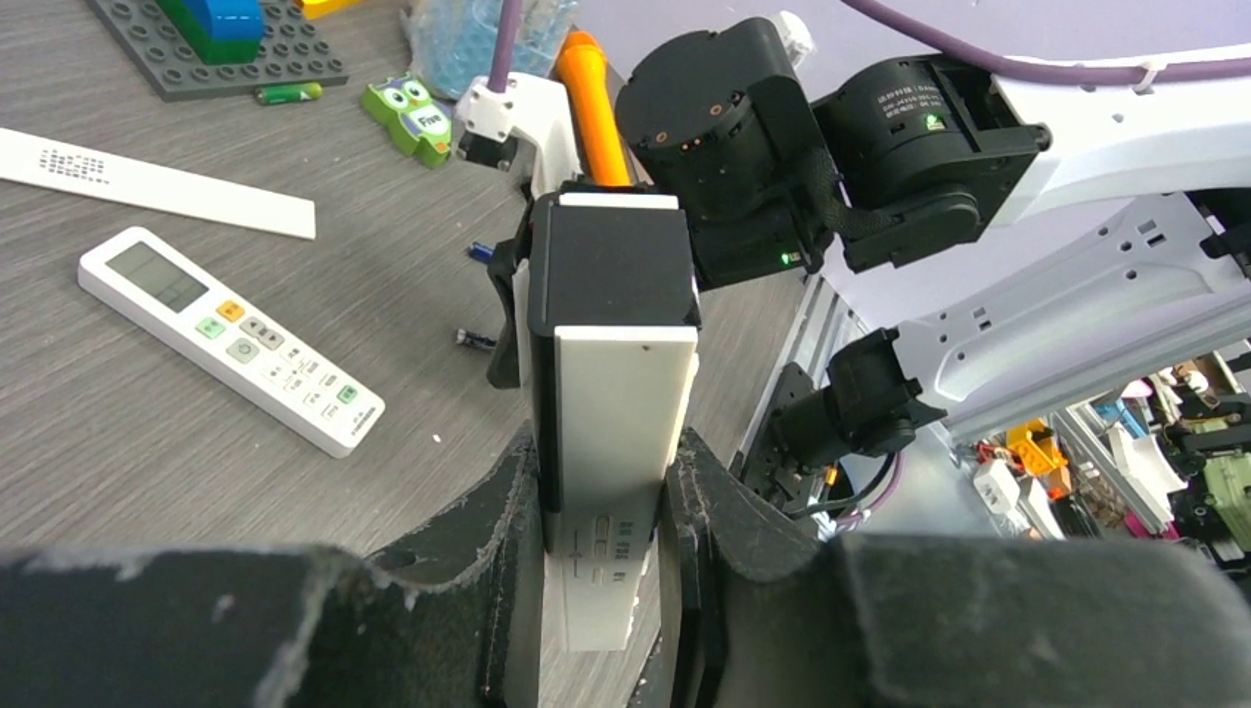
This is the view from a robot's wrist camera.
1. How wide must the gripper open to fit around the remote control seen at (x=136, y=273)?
0.039 m
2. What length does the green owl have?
0.071 m
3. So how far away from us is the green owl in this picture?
0.466 m
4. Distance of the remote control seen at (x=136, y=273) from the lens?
0.300 m
